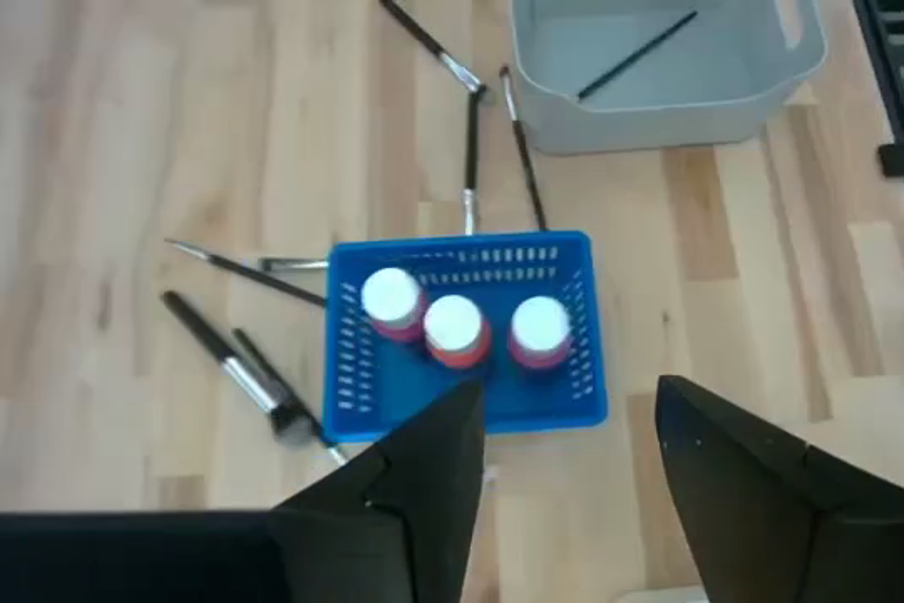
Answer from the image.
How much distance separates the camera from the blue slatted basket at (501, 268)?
I'd say 35.0 cm.
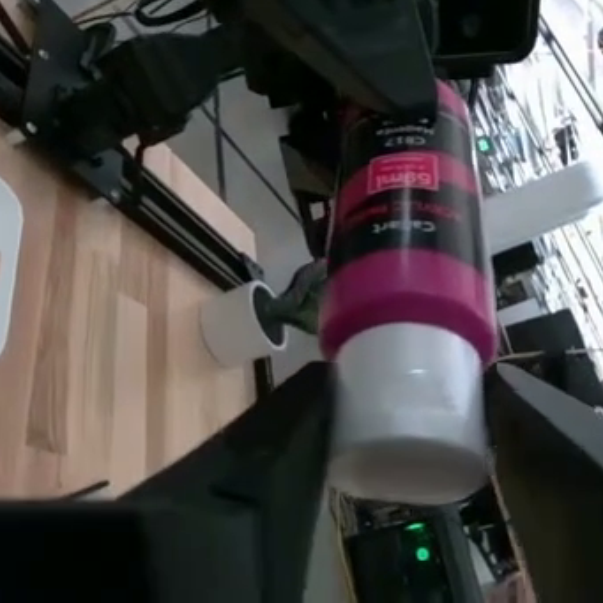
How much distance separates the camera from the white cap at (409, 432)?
I'd say 8.7 cm.
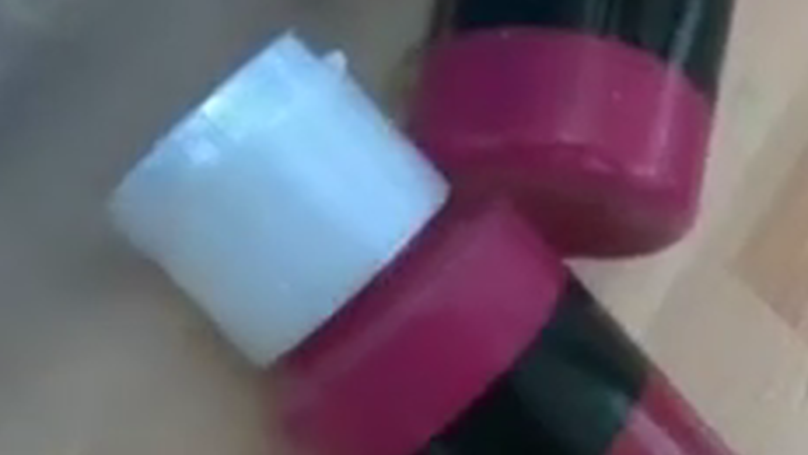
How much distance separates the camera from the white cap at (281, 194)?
I'd say 10.0 cm.
